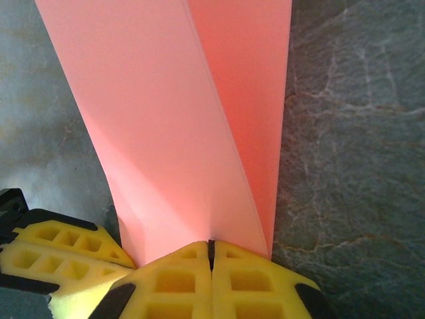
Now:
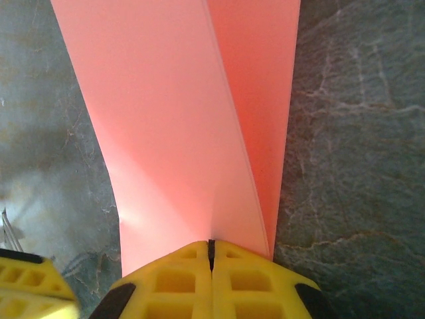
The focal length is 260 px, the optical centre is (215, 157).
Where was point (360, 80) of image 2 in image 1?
[367, 81]
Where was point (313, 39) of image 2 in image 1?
[319, 39]
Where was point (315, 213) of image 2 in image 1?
[319, 216]
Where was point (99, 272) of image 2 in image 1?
hidden
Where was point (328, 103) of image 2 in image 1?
[333, 104]
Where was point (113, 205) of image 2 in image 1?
[112, 204]
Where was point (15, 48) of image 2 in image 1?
[11, 43]
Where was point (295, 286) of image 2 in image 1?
on the gripper
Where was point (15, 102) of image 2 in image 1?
[12, 98]
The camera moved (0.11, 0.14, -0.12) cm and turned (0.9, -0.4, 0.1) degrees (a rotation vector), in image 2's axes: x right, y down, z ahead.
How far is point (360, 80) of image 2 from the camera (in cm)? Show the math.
Same point in image 1: (367, 81)
Lens distortion: small
Without the rotation = (367, 81) rotated by (-0.9, 0.4, -0.1) degrees = (369, 85)
Shift in x = 369 - 360 = 9 px, too small to triangulate
Estimated depth ~ 5.6 cm
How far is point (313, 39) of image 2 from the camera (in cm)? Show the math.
Same point in image 1: (319, 39)
Lens distortion: small
Without the rotation = (319, 39) rotated by (-0.9, 0.4, -0.1) degrees = (320, 43)
Shift in x = 320 - 313 = 7 px, too small to triangulate
Estimated depth ~ 6.2 cm
